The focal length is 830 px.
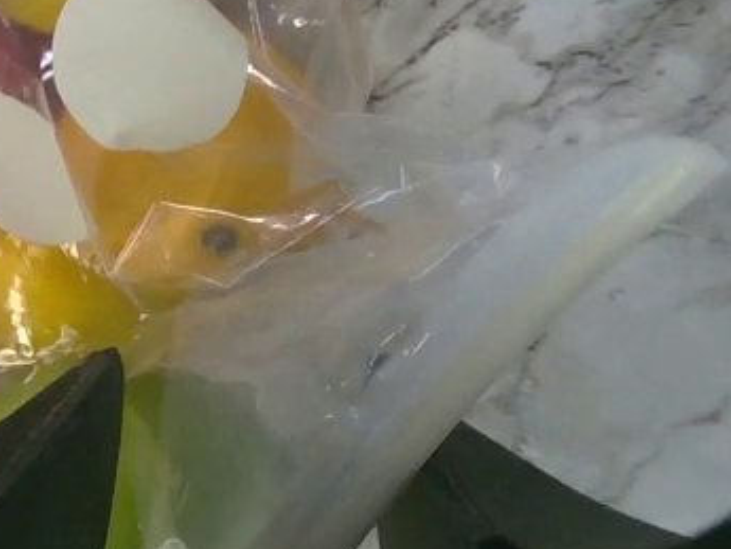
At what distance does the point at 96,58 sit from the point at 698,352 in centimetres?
16.0

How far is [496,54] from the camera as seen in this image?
0.22 meters

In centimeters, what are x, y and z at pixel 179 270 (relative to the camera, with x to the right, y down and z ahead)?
(-3.2, -0.1, 14.1)

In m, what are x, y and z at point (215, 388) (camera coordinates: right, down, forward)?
(-0.026, 0.020, 0.140)

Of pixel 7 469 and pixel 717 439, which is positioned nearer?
pixel 7 469

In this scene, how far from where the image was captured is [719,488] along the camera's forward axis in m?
0.21

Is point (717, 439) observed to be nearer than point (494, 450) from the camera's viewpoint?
No

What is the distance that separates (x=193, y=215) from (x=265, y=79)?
0.03 meters

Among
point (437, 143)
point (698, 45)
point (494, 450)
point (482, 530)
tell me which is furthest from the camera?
point (437, 143)

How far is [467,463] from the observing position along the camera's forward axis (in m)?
0.10

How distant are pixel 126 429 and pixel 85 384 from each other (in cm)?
2.2

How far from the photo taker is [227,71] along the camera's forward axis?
13.2cm

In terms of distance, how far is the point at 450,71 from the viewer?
0.23 m

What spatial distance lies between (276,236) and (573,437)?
11.7cm

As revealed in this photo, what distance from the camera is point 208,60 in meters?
0.13

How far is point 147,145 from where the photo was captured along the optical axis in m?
0.13

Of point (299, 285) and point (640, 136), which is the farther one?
point (640, 136)

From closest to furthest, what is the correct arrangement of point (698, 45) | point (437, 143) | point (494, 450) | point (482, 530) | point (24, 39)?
1. point (482, 530)
2. point (494, 450)
3. point (24, 39)
4. point (698, 45)
5. point (437, 143)

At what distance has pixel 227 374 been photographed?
141 mm

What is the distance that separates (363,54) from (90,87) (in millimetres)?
117

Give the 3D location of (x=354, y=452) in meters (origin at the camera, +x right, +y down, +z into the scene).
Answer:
(-0.002, 0.025, 0.116)

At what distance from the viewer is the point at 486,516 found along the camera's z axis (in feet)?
0.26

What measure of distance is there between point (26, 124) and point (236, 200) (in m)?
0.04
